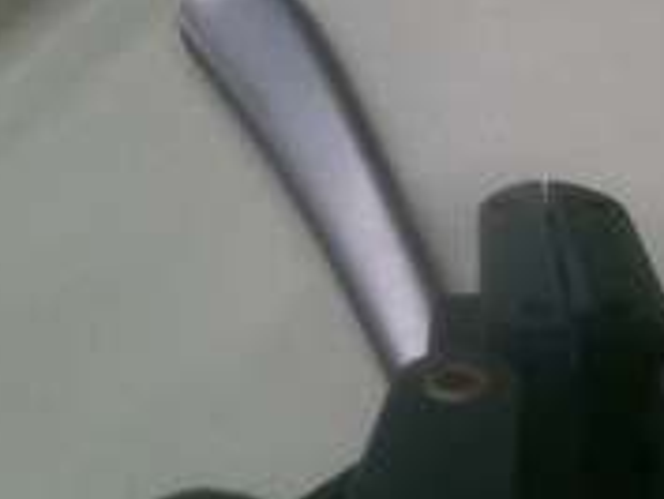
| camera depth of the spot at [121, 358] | 120 mm |
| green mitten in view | no |
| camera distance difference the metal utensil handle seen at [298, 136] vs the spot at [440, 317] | 39 mm |
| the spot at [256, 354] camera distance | 117 mm |
